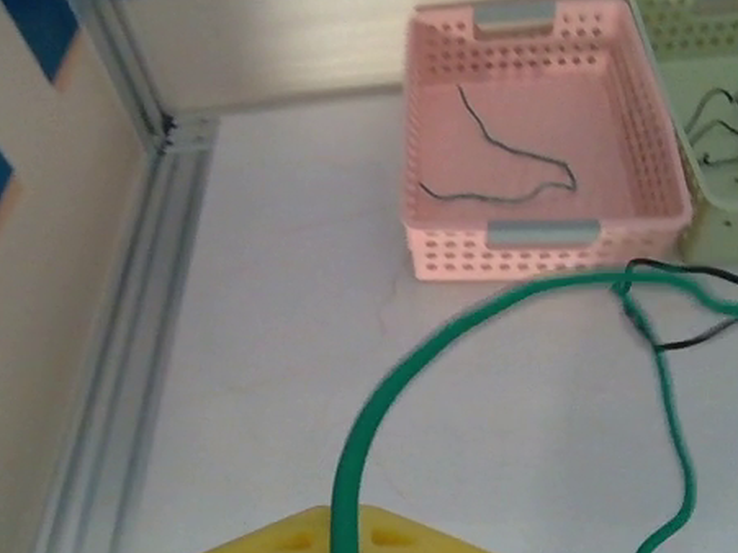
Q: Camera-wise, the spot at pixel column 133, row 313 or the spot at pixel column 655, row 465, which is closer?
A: The spot at pixel column 655, row 465.
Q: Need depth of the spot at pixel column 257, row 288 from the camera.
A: 57.3cm.
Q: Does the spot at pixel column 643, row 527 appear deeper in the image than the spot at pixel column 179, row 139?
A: No.
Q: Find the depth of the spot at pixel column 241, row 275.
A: 58.4cm.
